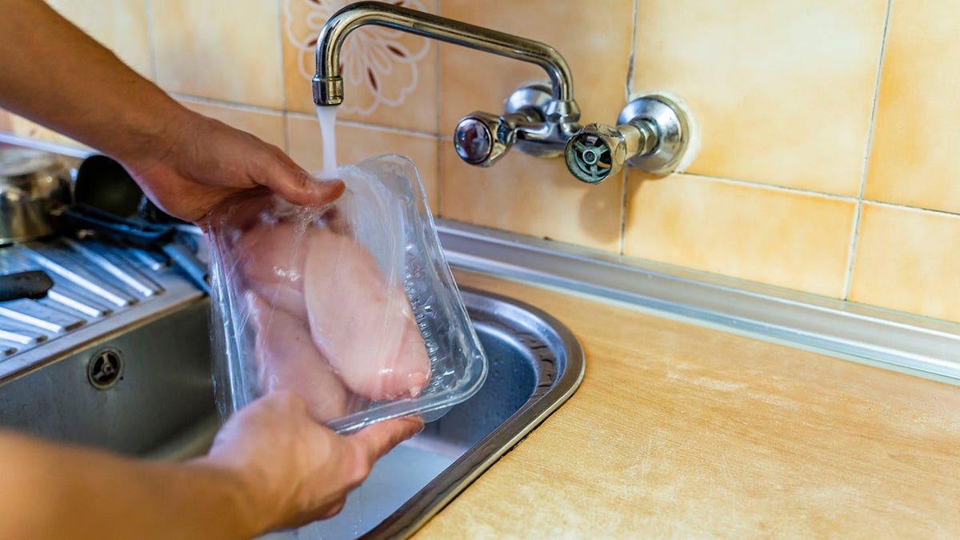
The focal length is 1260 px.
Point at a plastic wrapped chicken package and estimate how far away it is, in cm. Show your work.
Position in the image: (340, 302)
Endpoints: (210, 238), (486, 373)
Size in the image = sqrt((486 - 210)^2 + (373 - 238)^2) = 307 px
Actual size ≈ 19.0 cm
Depth = focal length * actual size / size in the image = 1260 * 19.0 / 307 = 78.0 cm
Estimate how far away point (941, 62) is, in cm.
77.5
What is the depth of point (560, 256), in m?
0.943
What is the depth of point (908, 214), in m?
0.814
